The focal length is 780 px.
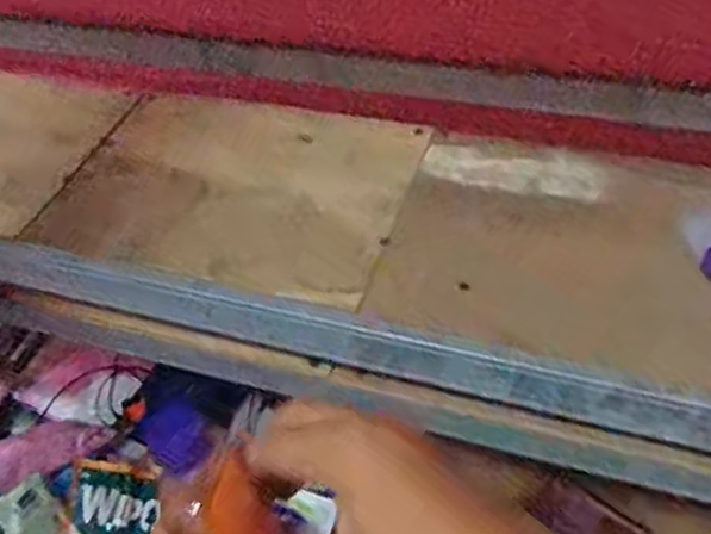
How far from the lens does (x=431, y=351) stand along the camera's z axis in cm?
46.7

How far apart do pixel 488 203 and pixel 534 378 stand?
211 millimetres

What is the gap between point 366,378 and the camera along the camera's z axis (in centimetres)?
52.1

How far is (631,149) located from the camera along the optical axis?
68.9 cm

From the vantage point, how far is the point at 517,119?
2.322 feet

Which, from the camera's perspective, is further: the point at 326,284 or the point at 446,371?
the point at 326,284

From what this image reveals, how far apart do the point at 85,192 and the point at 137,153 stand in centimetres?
6.3

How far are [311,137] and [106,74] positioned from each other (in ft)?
0.861

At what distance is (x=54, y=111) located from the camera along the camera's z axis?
2.748ft

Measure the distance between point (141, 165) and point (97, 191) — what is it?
48 mm

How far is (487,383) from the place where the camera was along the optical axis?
1.542ft

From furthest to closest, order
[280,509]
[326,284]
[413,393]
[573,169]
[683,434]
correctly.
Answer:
[573,169] → [326,284] → [413,393] → [683,434] → [280,509]

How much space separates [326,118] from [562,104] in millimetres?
209

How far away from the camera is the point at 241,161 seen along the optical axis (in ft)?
2.367

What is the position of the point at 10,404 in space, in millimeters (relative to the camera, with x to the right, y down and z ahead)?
(-452, 180, 983)

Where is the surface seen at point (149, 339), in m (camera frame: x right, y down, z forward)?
(-0.154, 0.054, 0.573)

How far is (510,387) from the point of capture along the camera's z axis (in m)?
0.467

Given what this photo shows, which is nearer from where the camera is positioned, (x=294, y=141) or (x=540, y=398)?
(x=540, y=398)

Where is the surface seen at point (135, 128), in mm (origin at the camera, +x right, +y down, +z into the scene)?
(-213, -134, 742)

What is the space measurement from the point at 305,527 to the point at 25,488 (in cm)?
63.9

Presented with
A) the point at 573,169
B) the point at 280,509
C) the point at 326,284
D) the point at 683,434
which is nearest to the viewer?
the point at 280,509

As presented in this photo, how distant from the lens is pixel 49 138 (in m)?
0.841

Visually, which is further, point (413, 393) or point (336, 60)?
point (336, 60)
